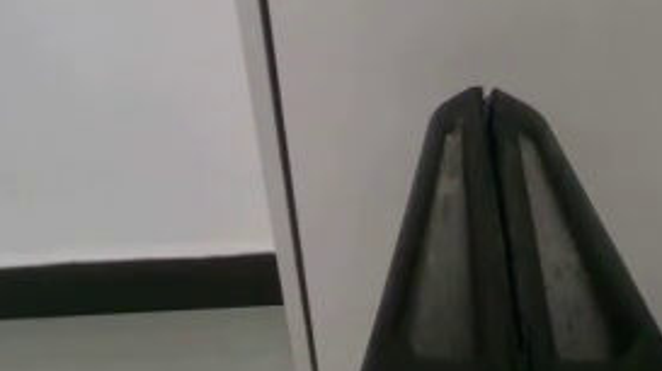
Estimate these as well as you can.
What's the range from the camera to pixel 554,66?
312 mm
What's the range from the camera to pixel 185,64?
633 mm
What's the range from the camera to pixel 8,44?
626 mm
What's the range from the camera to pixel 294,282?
385 mm
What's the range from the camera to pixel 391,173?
345 mm
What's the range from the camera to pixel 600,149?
343 mm
